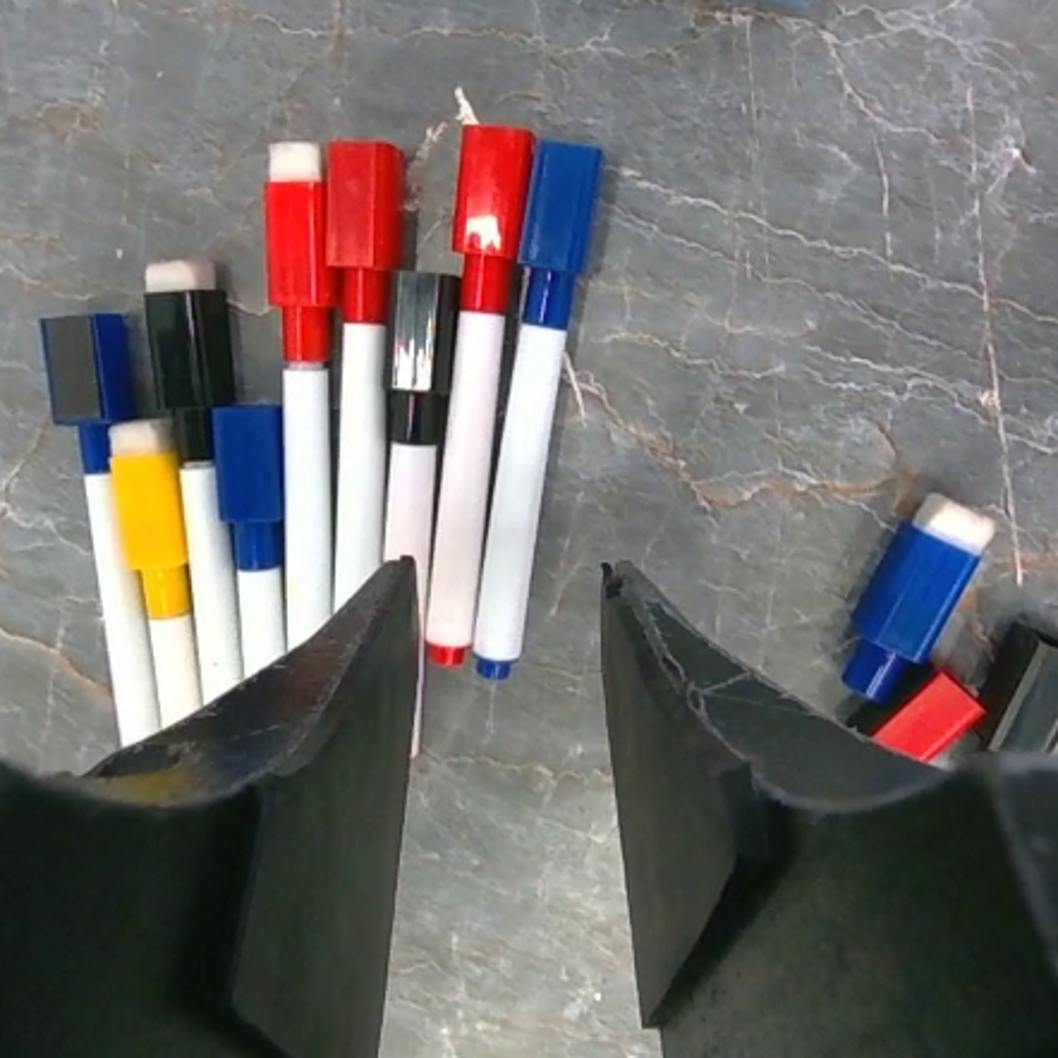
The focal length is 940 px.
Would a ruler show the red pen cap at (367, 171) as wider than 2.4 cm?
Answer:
no
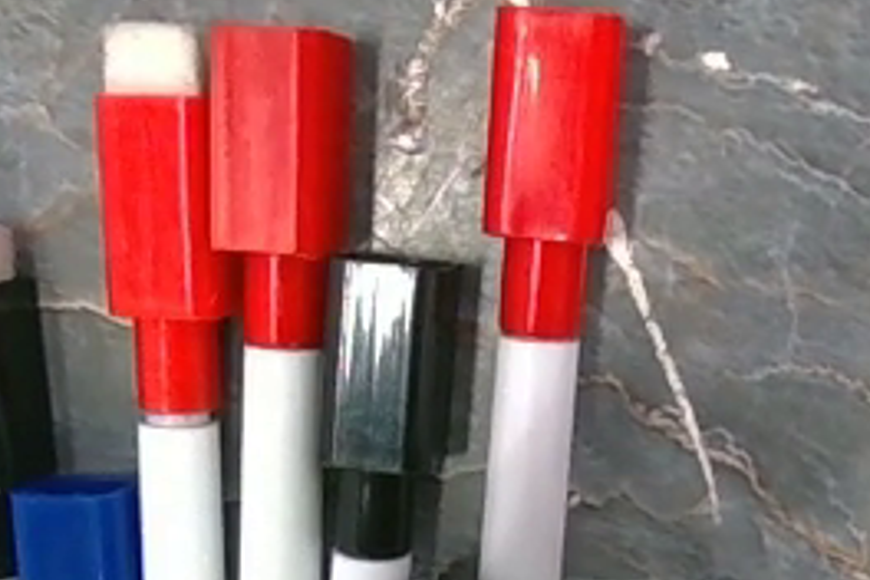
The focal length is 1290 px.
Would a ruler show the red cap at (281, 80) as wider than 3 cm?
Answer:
no
